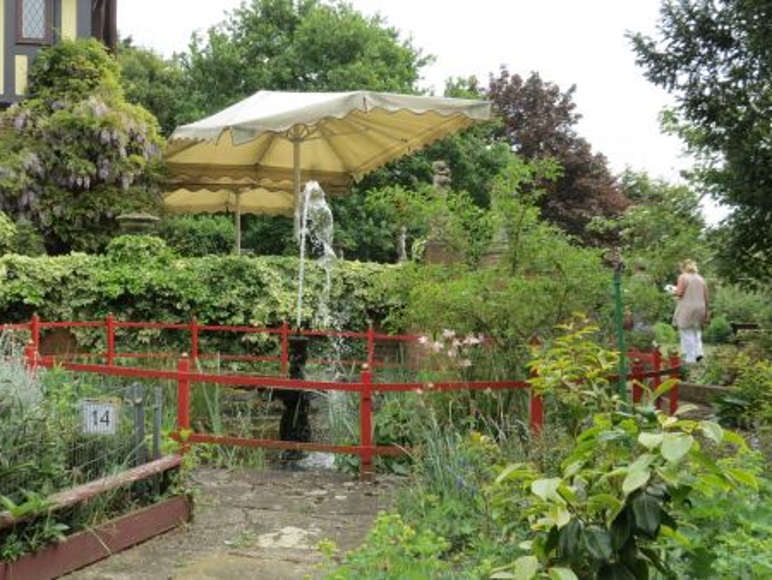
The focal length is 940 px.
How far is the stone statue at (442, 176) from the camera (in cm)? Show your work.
Edge pixels: (441, 159), (442, 192)
Actual size ≈ 36.0 cm
Size in the image = √((442 - 441)² + (192 - 159)²) = 33 px
Depth = focal length × actual size / size in the image = 940 × 36.0 / 33 = 1025.5 cm
